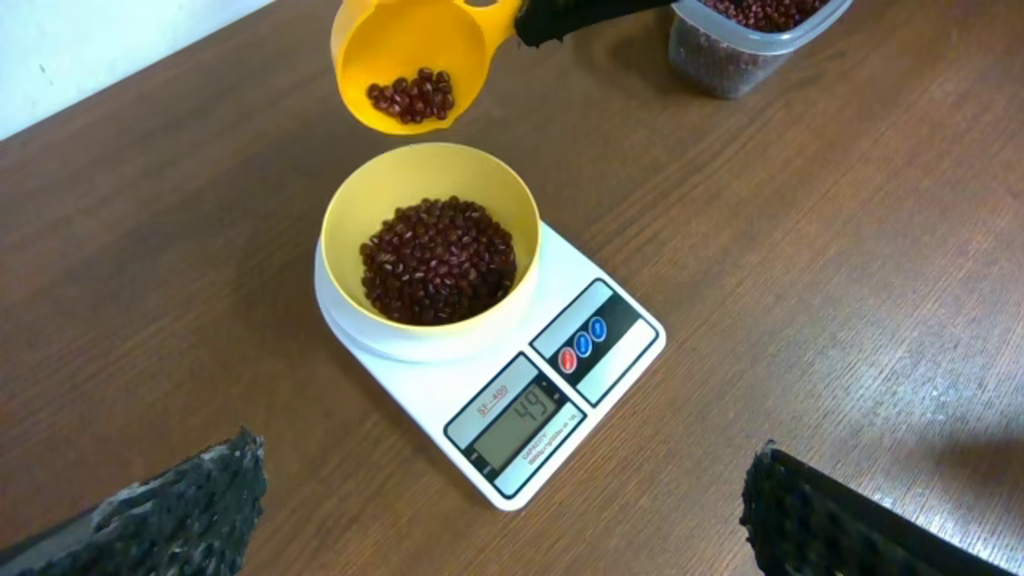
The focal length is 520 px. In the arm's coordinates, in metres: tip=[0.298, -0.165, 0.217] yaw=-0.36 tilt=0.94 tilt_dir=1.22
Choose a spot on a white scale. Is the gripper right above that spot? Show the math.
White scale: pixel (506, 405)
Where the gripper would land: (512, 532)
Gap right in the picture ≈ -0.004 m
Gap up in the picture ≈ 0.068 m
Picture right, in the arm's axes = (cos(yaw), sin(yaw)) = (cos(-0.36), sin(-0.36)) = (0.936, -0.352)
Picture up, in the arm's axes = (-sin(yaw), cos(yaw)) = (0.352, 0.936)
Move = gap right × picture right + gap up × picture up = -0.004 × (0.936, -0.352) + 0.068 × (0.352, 0.936) = (0.020, 0.065) m
New position = tip + move = (0.298, -0.165) + (0.020, 0.065) = (0.318, -0.100) m
Distance to move = √(0.020² + 0.065²) = 0.068 m
Lined up (within 0.02 m)? 0.068 ≥ 0.02, so no
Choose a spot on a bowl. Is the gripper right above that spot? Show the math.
Bowl: pixel (424, 170)
Where the gripper would land: (512, 532)
Gap right in the picture ≈ -0.056 m
Gap up in the picture ≈ 0.200 m
Picture right, in the arm's axes = (cos(yaw), sin(yaw)) = (cos(-0.36), sin(-0.36)) = (0.936, -0.352)
Picture up, in the arm's axes = (-sin(yaw), cos(yaw)) = (0.352, 0.936)
Move = gap right × picture right + gap up × picture up = -0.056 × (0.936, -0.352) + 0.200 × (0.352, 0.936) = (0.018, 0.207) m
New position = tip + move = (0.298, -0.165) + (0.018, 0.207) = (0.316, 0.042) m
Distance to move = √(0.018² + 0.207²) = 0.208 m
Lined up (within 0.02 m)? 0.208 ≥ 0.02, so no
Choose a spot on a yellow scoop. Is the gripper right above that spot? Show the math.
Yellow scoop: pixel (396, 37)
Where the gripper would land: (512, 532)
Gap right in the picture ≈ -0.048 m
Gap up in the picture ≈ 0.174 m
Picture right, in the arm's axes = (cos(yaw), sin(yaw)) = (cos(-0.36), sin(-0.36)) = (0.936, -0.352)
Picture up, in the arm's axes = (-sin(yaw), cos(yaw)) = (0.352, 0.936)
Move = gap right × picture right + gap up × picture up = -0.048 × (0.936, -0.352) + 0.174 × (0.352, 0.936) = (0.016, 0.180) m
New position = tip + move = (0.298, -0.165) + (0.016, 0.180) = (0.314, 0.015) m
Distance to move = √(0.016² + 0.180²) = 0.181 m
Lined up (within 0.02 m)? 0.181 ≥ 0.02, so no
